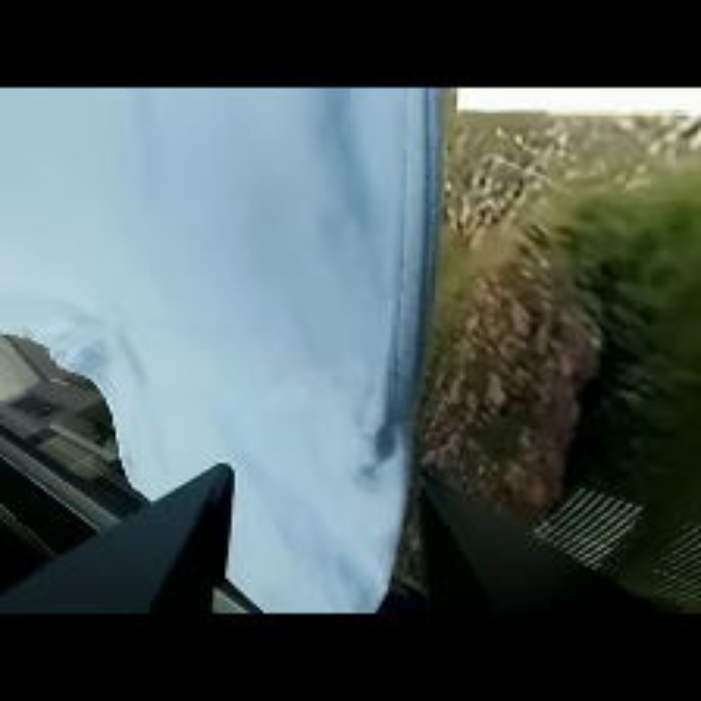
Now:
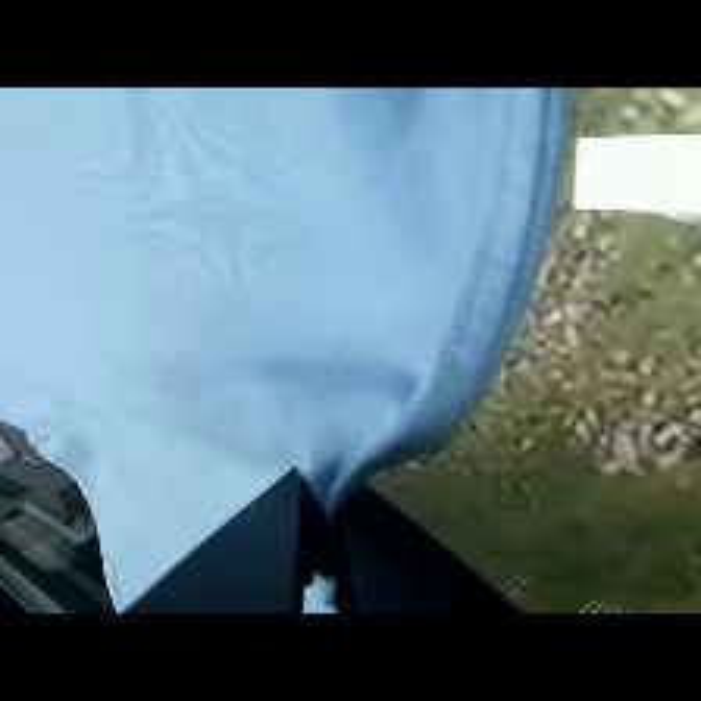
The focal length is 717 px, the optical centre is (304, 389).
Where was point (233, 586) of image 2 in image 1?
on the gripper
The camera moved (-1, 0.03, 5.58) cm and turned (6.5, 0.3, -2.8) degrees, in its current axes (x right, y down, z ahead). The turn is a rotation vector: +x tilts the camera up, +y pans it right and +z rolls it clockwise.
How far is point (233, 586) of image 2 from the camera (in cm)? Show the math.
Same point in image 1: it moves with the camera, so can't triangulate
Estimated depth ≈ 13.3 cm
